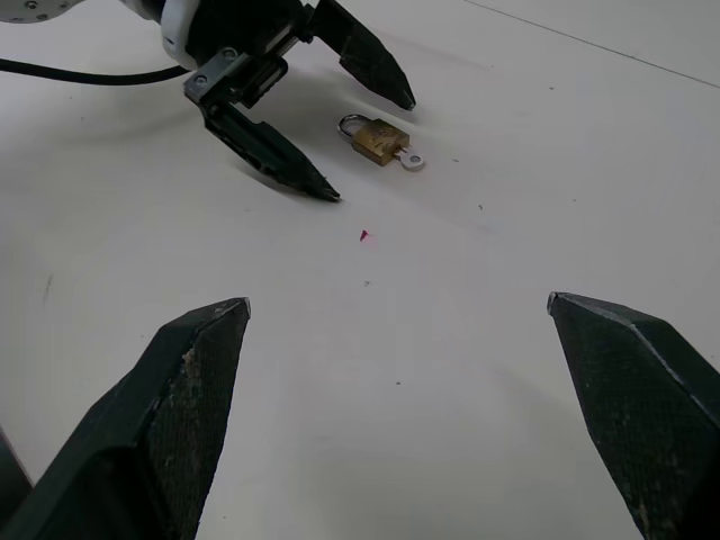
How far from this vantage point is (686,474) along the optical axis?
0.061m

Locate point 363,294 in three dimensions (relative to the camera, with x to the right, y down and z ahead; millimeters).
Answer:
(4, 10, 190)

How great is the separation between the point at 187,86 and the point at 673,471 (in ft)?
0.706

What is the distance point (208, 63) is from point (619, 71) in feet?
0.790

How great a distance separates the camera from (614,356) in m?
0.077

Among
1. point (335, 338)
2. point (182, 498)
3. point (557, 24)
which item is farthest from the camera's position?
point (557, 24)

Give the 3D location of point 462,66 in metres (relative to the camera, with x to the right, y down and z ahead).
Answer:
(0.069, -0.129, 0.280)

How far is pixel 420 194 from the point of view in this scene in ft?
0.734

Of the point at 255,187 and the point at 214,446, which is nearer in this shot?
the point at 214,446

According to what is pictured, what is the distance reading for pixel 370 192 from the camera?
22.6cm

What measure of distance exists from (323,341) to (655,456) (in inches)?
4.69

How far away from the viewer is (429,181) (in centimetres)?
22.8

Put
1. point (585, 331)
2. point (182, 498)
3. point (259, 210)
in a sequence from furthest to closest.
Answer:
point (259, 210)
point (585, 331)
point (182, 498)

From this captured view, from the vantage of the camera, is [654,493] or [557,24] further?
[557,24]

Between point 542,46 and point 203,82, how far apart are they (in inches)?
8.69

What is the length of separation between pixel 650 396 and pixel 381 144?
19.3cm

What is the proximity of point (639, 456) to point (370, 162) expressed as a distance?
19.3cm

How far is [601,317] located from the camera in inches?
3.22

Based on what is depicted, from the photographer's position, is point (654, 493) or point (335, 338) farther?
point (335, 338)

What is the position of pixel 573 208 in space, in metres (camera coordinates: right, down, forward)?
(0.104, -0.029, 0.210)

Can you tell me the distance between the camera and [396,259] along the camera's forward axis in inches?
7.94

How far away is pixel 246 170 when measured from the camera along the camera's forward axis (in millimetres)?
237

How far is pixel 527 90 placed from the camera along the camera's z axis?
264mm
